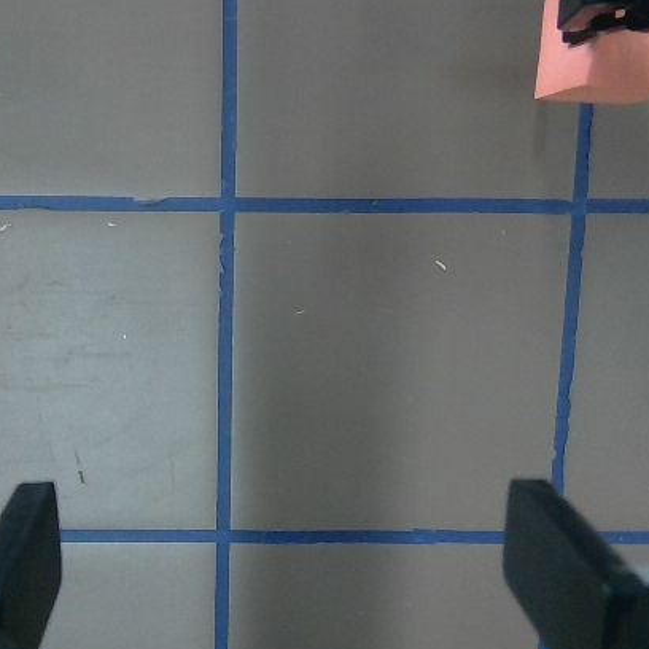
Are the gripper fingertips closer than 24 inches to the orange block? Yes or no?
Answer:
yes
